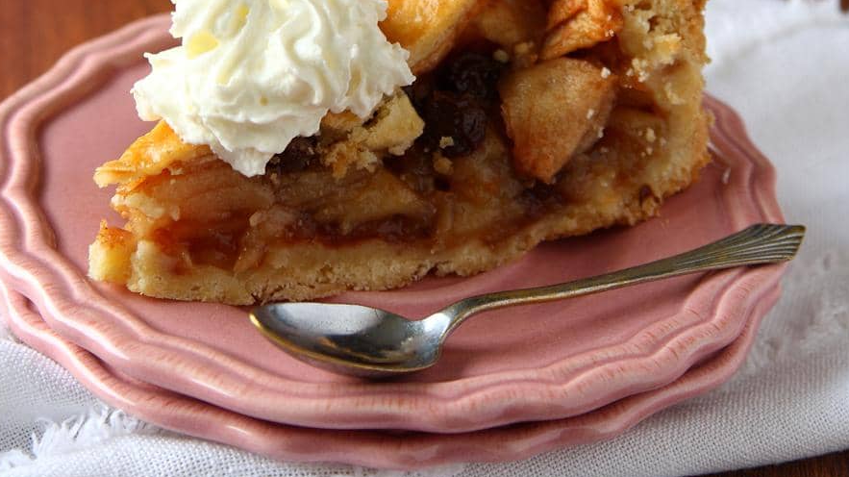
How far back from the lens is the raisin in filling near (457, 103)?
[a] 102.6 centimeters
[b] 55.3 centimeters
[b] 55.3 centimeters
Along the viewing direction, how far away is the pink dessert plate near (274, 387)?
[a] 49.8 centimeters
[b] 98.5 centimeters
[a] 49.8 centimeters
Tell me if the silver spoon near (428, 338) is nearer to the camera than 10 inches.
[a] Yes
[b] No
[b] No
